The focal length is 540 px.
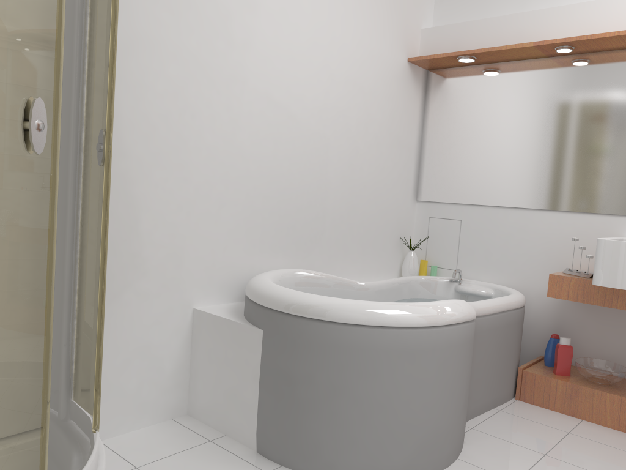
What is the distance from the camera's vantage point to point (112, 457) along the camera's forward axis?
6.63 feet

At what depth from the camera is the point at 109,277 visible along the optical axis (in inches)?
82.6

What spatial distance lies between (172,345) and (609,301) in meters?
2.09

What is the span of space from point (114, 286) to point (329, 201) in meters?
1.33

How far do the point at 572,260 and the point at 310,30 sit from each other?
76.3 inches

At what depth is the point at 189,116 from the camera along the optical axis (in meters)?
2.29

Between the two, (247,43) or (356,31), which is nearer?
(247,43)

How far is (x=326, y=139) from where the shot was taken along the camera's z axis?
2974 millimetres

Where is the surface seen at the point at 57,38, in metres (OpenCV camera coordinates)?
(-0.51, -0.39, 1.09)

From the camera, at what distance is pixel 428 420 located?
202cm

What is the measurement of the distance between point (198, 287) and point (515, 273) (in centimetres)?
196

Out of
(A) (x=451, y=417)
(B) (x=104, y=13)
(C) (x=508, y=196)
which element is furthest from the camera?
(C) (x=508, y=196)

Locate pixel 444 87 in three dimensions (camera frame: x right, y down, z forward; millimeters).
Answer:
(873, -978, 3607)

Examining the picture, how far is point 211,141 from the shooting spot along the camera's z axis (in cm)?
239

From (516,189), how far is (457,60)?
2.89 feet

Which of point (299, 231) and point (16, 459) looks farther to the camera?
point (299, 231)

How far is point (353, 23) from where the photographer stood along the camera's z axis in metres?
3.04

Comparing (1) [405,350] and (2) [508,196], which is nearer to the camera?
(1) [405,350]

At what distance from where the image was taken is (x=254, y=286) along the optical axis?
2243 mm

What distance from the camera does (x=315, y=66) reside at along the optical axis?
9.34 feet

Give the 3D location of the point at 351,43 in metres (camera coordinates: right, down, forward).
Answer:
(0.22, -1.07, 3.05)

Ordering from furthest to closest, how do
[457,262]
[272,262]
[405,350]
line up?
[457,262], [272,262], [405,350]

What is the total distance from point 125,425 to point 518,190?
2.51 m
